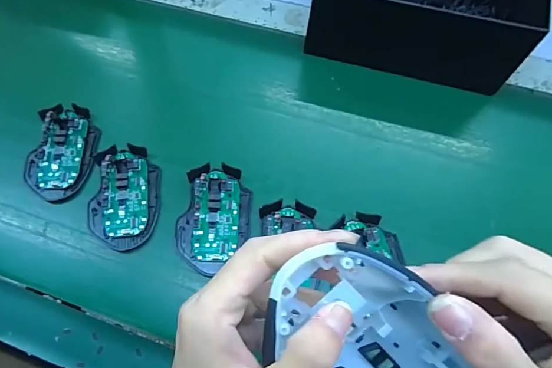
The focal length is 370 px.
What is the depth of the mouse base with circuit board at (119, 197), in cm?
38.9
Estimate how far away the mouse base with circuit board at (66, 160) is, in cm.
41.1
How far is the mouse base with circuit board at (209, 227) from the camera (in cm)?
37.7
